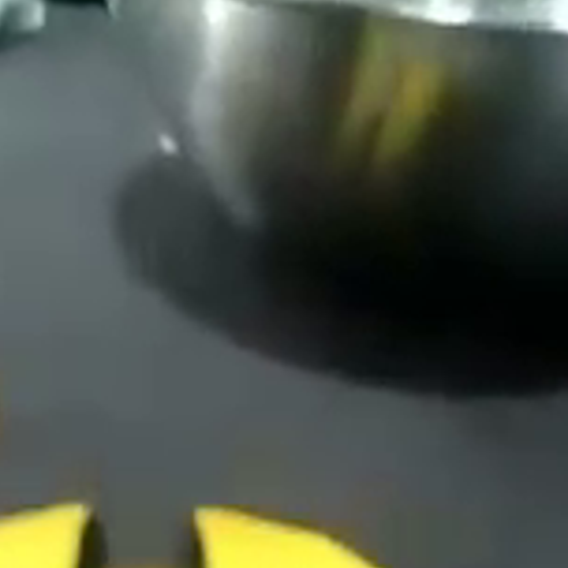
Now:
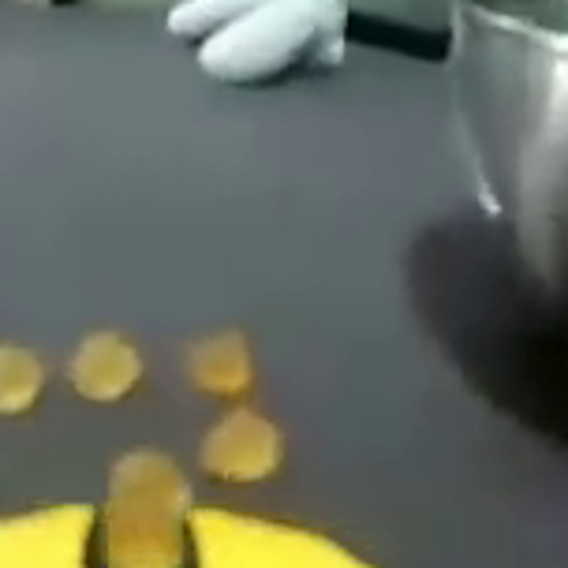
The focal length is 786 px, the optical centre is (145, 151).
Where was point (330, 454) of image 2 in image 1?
[49, 404]
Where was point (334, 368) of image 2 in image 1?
[48, 322]
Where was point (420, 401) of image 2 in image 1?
[138, 341]
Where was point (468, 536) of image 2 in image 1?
[203, 463]
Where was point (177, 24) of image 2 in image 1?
out of view
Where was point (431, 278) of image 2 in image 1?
[144, 222]
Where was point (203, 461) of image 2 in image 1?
out of view
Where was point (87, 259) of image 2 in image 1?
out of view
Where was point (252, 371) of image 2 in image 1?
out of view
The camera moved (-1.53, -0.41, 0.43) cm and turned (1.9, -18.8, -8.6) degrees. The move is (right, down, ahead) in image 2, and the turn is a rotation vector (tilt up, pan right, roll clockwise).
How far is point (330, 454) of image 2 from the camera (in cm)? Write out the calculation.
Same point in image 1: (49, 404)
Lens distortion: too large to triangulate
Depth by eye ≈ 15.9 cm
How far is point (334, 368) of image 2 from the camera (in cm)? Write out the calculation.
Same point in image 1: (48, 322)
Lens distortion: too large to triangulate
Depth by eye ≈ 19.1 cm
